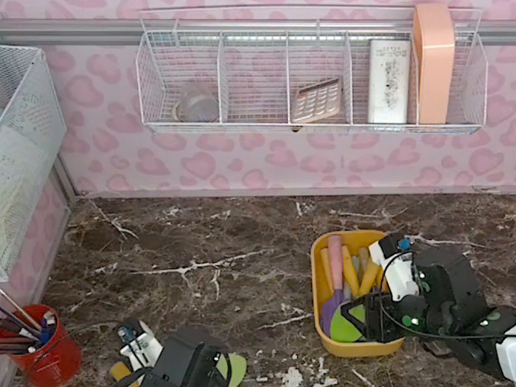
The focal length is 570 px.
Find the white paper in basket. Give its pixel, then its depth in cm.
(5, 166), 87.1 cm
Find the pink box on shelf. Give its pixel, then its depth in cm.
(436, 36), 82.8 cm
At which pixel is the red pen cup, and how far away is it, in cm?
(48, 354), 89.1 cm
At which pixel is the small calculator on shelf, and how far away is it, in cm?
(321, 99), 96.0 cm
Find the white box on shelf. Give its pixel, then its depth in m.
(389, 60), 0.936 m
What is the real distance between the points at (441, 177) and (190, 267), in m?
0.573
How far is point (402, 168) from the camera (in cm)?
123.1
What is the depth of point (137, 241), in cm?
115.7
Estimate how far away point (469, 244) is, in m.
1.146
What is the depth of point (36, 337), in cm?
92.2
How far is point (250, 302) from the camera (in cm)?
105.9
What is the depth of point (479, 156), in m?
1.213
